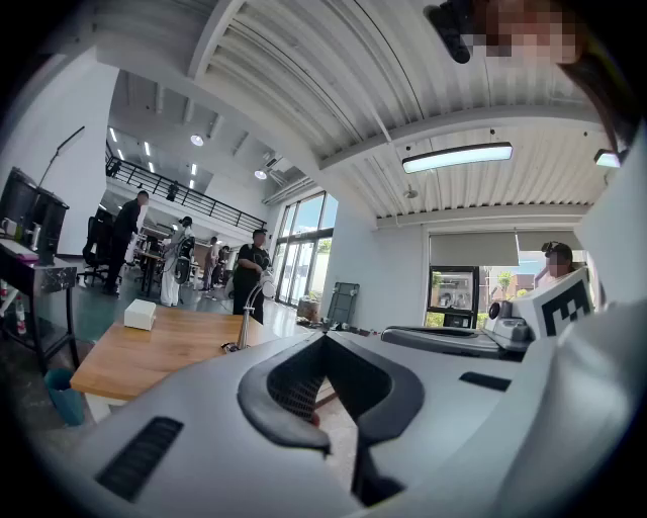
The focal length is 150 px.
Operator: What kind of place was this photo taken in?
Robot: A large, bright indoor workspace
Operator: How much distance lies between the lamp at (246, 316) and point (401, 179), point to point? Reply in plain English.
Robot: distance from the lamp at (246, 316) to point (401, 179) is roughly 2.63 meters
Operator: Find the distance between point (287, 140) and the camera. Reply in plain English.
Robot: Point (287, 140) sits 1.57 meters from the camera.
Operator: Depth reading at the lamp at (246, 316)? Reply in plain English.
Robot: The depth at the lamp at (246, 316) is 0.68 meters.
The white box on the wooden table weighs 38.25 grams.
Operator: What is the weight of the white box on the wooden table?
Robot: 38.25 grams
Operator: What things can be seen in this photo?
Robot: People, a wooden table, a white box, a blue bin, ceiling lights, windows, a railing
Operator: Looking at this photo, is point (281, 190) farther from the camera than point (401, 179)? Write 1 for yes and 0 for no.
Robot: 1
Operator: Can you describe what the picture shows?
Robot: A wide fisheye view of a bright, high-ceilinged indoor space with several people standing around, a wooden table with a small white box on it, and grey and black equipment in the foreground.
